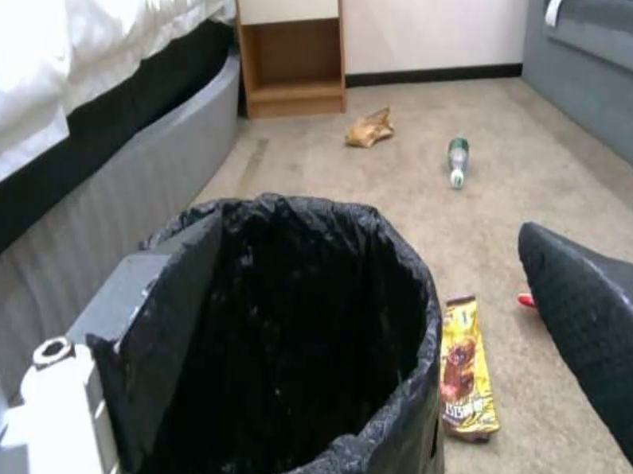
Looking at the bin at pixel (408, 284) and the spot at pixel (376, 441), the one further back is the bin at pixel (408, 284).
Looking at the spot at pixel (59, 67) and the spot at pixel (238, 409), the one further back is the spot at pixel (59, 67).
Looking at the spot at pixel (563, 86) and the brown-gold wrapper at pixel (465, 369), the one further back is the spot at pixel (563, 86).
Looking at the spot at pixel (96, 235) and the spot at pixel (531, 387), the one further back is the spot at pixel (96, 235).
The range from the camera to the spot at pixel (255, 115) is 1.570 m.
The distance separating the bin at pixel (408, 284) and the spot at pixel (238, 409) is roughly 0.224 m.
